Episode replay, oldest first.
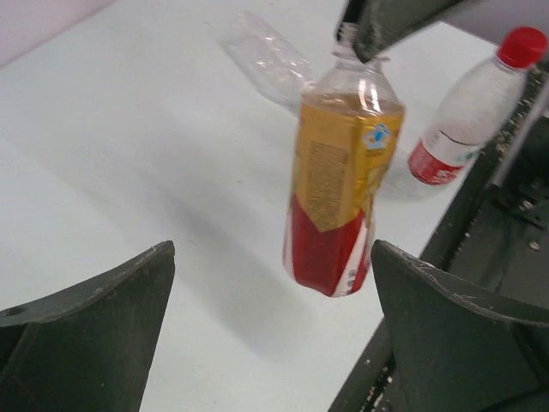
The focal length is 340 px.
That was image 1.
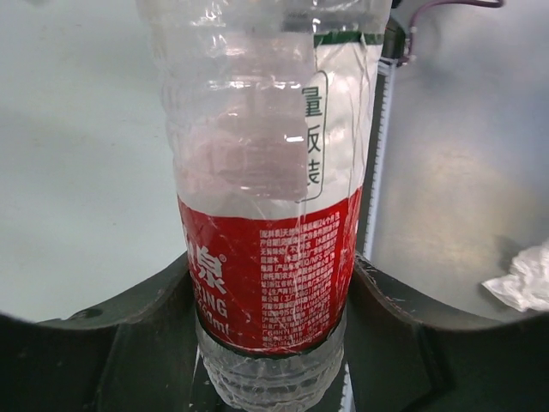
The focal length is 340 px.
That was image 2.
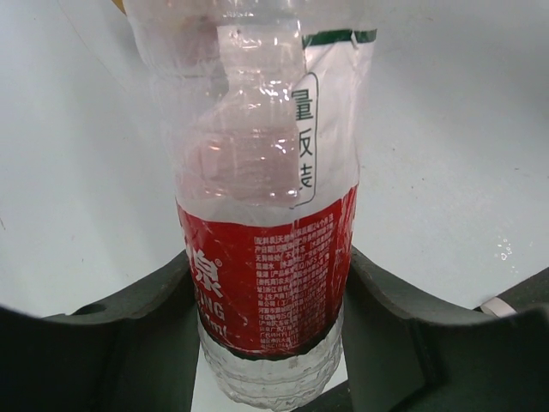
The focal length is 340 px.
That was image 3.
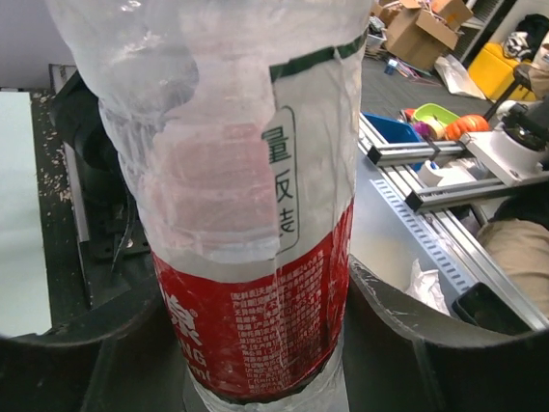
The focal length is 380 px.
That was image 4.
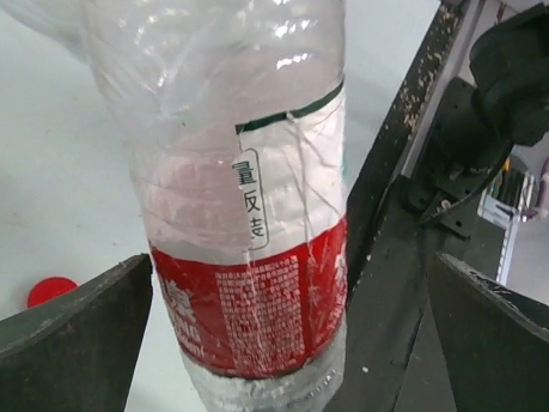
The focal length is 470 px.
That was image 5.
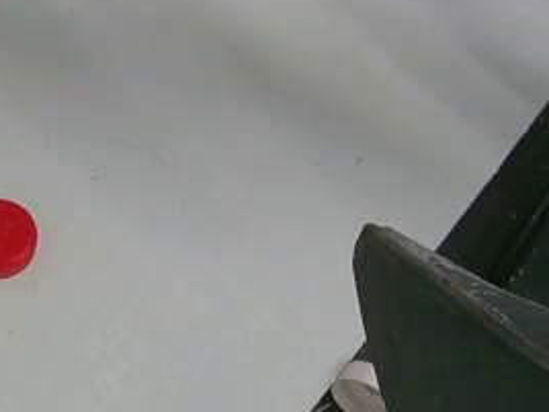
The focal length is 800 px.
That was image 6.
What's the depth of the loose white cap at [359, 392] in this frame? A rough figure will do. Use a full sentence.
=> The photo places the loose white cap at [359, 392] at a depth of 350 millimetres.
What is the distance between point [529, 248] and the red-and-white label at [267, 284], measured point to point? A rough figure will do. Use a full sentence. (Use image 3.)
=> The actual distance between point [529, 248] and the red-and-white label at [267, 284] is close to 255 millimetres.
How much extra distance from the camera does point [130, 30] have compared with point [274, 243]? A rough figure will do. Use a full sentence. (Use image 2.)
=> From the camera, point [130, 30] is more distant than point [274, 243] by 280 millimetres.
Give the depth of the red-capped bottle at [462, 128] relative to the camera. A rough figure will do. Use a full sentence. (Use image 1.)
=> The photo places the red-capped bottle at [462, 128] at a depth of 333 millimetres.
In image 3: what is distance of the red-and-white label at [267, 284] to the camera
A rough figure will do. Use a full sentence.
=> The red-and-white label at [267, 284] is at a depth of 87 millimetres.
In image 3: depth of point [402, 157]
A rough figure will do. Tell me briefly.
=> The camera sees point [402, 157] at a depth of 284 millimetres.
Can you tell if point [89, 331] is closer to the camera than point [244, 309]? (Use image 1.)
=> Yep.
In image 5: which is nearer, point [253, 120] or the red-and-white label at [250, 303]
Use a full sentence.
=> Checking point [253, 120] against the red-and-white label at [250, 303], the one with less depth is point [253, 120].
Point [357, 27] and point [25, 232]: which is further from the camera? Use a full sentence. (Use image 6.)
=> Of the pair point [357, 27] and point [25, 232], the one farther out is point [357, 27].
